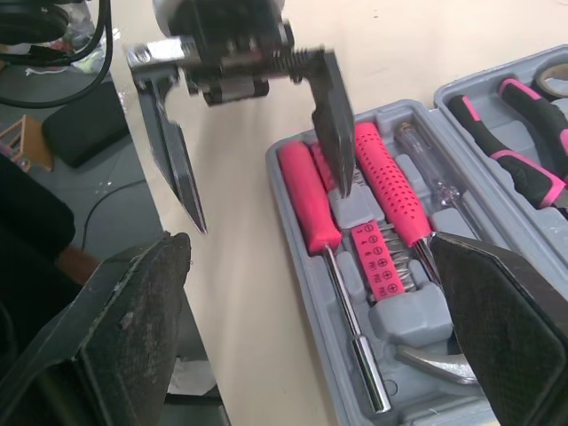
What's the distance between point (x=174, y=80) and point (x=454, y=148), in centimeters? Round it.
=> Somewhere around 17 cm.
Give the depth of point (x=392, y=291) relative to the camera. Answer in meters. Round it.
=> 0.19 m from the camera.
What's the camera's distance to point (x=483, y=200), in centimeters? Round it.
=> Point (x=483, y=200) sits about 20 cm away.
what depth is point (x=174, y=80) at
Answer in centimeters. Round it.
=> Depth: 16 cm.
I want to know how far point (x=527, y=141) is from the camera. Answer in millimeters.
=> Its depth is about 227 mm.
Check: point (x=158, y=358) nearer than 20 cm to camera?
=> Yes
